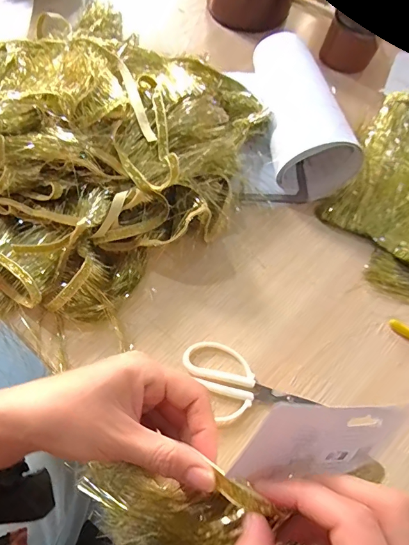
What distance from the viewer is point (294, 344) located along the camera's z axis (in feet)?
1.427

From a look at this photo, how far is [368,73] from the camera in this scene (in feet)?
2.379

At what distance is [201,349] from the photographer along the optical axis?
0.405 meters

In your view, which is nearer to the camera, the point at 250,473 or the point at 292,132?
the point at 250,473

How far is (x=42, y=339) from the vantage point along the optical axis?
1.207 feet

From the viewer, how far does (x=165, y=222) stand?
0.449 meters

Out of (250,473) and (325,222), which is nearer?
(250,473)

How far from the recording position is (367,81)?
726mm

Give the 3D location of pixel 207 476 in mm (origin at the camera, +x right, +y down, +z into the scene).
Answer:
(-1, 115, 211)

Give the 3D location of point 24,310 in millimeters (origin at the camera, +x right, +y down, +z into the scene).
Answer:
(-192, 41, 378)

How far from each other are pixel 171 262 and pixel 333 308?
180 millimetres

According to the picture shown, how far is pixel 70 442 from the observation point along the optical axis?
206 millimetres

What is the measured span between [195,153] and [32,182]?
0.181 metres

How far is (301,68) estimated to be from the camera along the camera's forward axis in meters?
0.581

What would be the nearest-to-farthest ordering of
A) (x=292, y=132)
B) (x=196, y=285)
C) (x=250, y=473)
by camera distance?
(x=250, y=473), (x=196, y=285), (x=292, y=132)

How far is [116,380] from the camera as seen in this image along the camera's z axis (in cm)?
22.6

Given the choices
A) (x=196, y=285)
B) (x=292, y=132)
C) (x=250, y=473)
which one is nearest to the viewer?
(x=250, y=473)

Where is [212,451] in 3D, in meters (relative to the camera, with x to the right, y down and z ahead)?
(0.002, 0.109, 0.229)

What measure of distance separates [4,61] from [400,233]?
0.492 meters

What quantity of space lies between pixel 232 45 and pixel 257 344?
1.718 ft

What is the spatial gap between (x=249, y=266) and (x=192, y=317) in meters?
0.092

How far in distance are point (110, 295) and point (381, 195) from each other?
1.081ft
